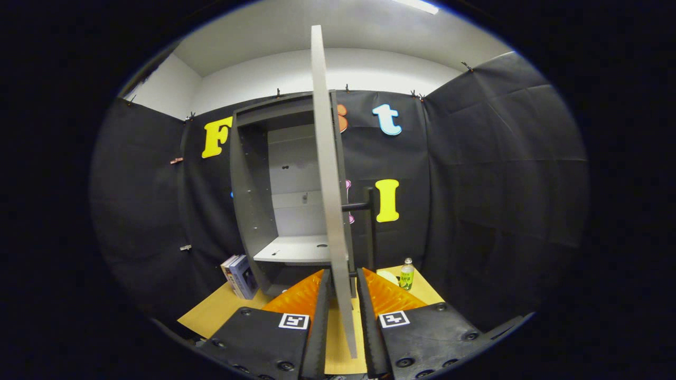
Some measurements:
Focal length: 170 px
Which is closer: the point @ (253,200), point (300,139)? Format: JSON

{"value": "point @ (253,200)"}

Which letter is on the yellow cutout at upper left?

F

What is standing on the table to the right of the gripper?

It's a small bottle with a green and yellow look.

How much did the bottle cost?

I can't tell the bottle's price from the photo.

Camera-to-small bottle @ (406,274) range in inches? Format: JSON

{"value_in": 27.5}

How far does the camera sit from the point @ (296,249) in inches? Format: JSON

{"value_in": 25.6}

